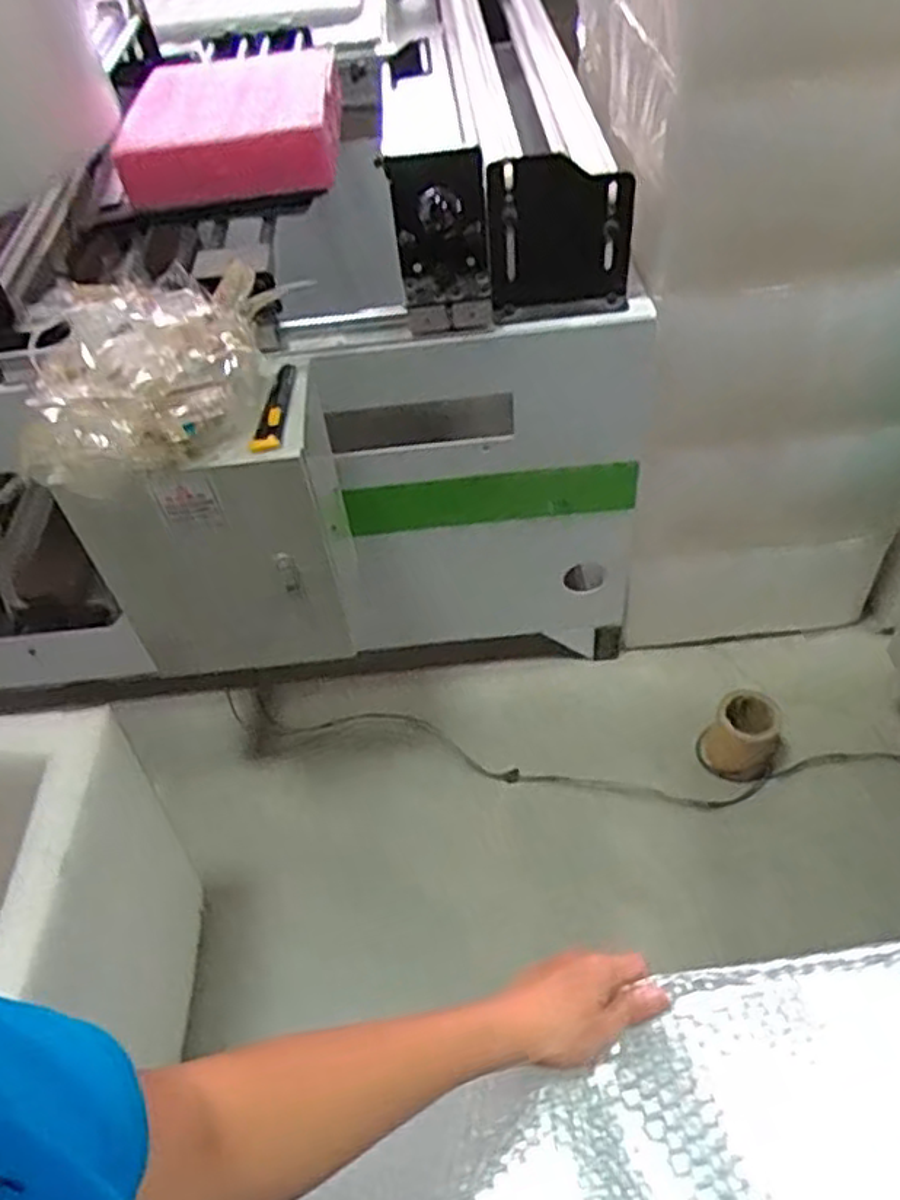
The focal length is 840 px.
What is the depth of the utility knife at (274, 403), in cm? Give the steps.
Edges: (294, 365), (261, 452)
Physical span across the view ≈ 11.3 cm
Span in pixels = sqrt((294 - 261)^2 + (452 - 365)^2) = 93 px
Depth = focal length * physical span / span in pixels = 840 * 11.3 / 93 = 102.1 cm
